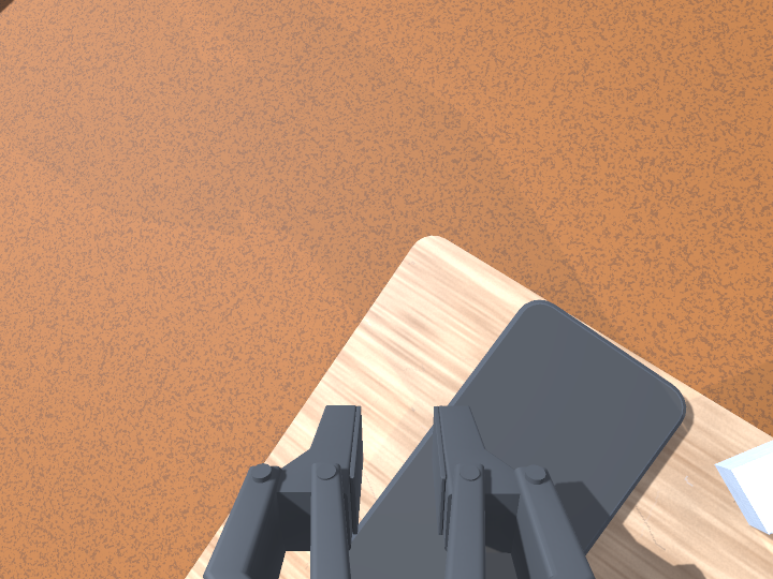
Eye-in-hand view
1. Estimate the distance from the fingertips to the phone. Answer in a sentence.
Measured at the fingertips, my distance to the phone is 6.6 cm.
2. fingertips to the surface at [738, 516] under 20 cm?
Yes
3. From the camera, how far is the surface at [755, 250]? Answer in a sentence.
In this image, the depth of the surface at [755, 250] is roughly 19.7 cm.
4. Sideways distance, fingertips to the surface at [755, 250]? Answer in a sentence.
I need to move sideways to line up with the surface at [755, 250], and the move is 13.7 cm right.
5. from the fingertips, is the surface at [29, 353] under 42 cm away
Yes
6. in gripper frame, up/down to the surface at [755, 250]? Answer in a sentence.
Measured in the wrist cam image, the surface at [755, 250]'s vertical distance from the end effector's aim line is 2.8 cm up.
